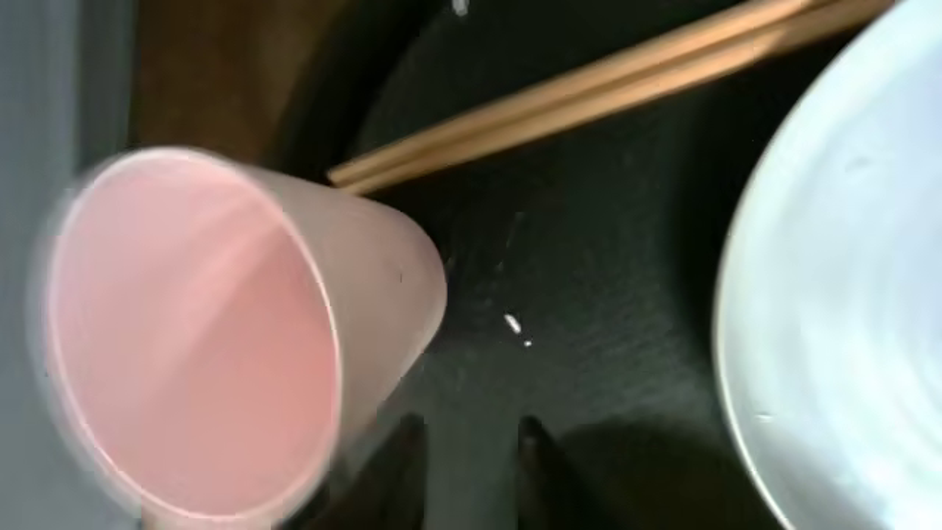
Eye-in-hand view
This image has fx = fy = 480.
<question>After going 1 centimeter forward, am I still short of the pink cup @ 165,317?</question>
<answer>Yes.</answer>
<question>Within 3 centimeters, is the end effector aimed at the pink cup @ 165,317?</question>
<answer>No.</answer>
